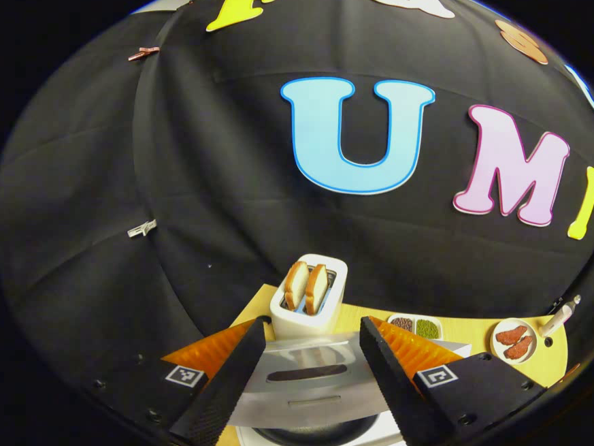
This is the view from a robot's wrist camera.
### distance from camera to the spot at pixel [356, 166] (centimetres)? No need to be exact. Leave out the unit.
45

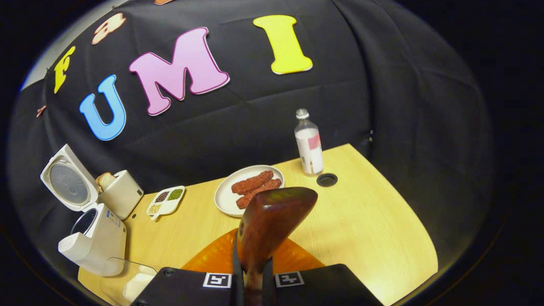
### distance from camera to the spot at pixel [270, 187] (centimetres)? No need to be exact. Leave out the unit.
41

